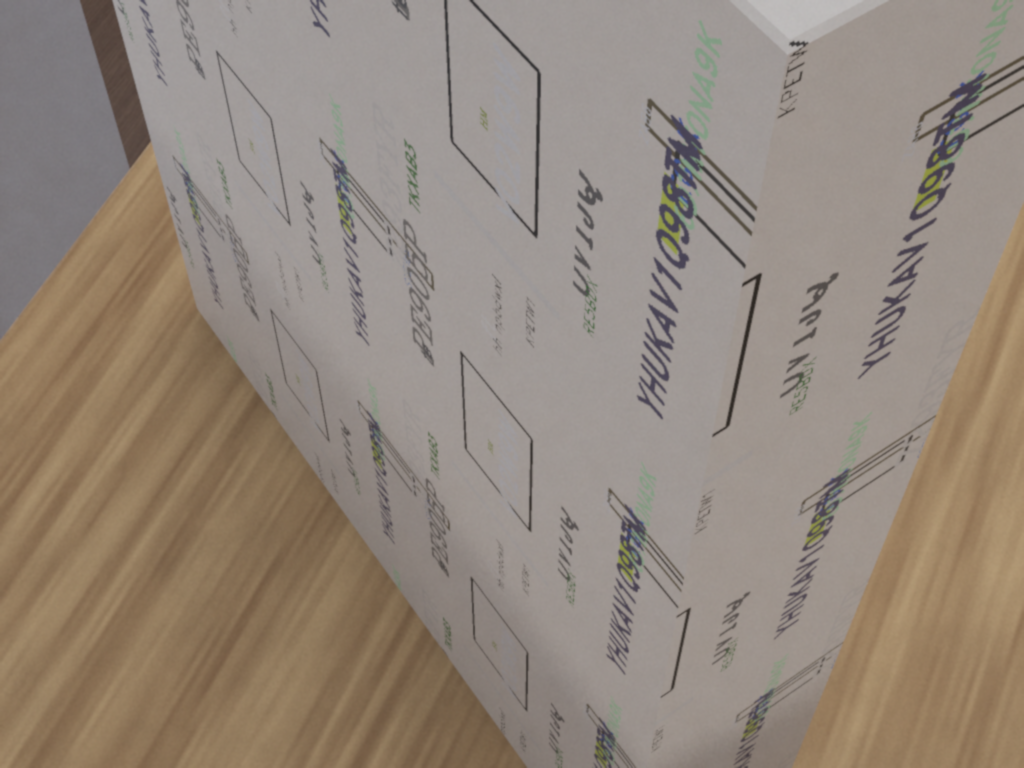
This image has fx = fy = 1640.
Question: Less than 8 centimetres from the camera: is that where point (979, 9) is? Write 1 for yes and 0 for no.
Answer: 0

Question: distance camera point (628, 591)
Give it in cm.
Answer: about 26.8 centimetres

Question: Along the viewing direction, how far away is point (932, 465) in cm?
Answer: about 44.8 centimetres

Question: What is the distance between the camera and point (74, 329) in cm?
Answer: about 47.2 centimetres

Question: Measure the straight-line distance from point (932, 465) to point (628, 591). Give it in cm.
Answer: about 20.4 centimetres

